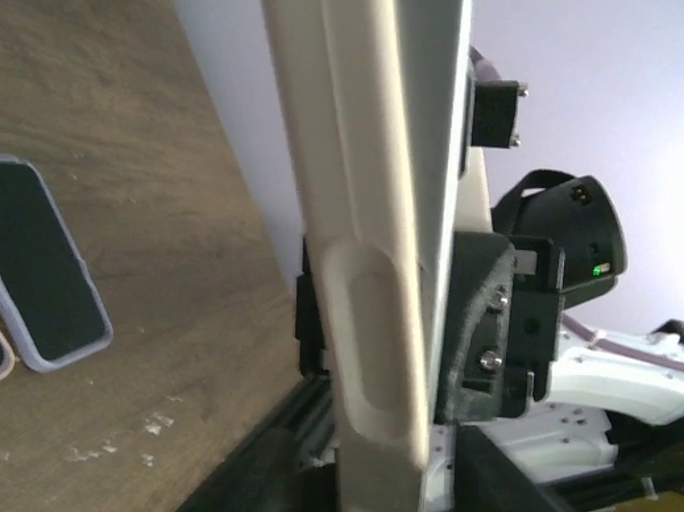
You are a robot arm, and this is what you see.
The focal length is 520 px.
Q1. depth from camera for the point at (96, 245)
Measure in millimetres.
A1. 450 millimetres

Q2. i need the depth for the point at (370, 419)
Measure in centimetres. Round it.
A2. 8 centimetres

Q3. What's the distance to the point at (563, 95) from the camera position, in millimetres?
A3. 731 millimetres

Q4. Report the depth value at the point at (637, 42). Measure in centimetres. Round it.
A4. 70 centimetres

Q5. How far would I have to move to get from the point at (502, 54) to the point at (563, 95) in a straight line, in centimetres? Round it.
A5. 11 centimetres

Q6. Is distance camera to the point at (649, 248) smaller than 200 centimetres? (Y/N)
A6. Y

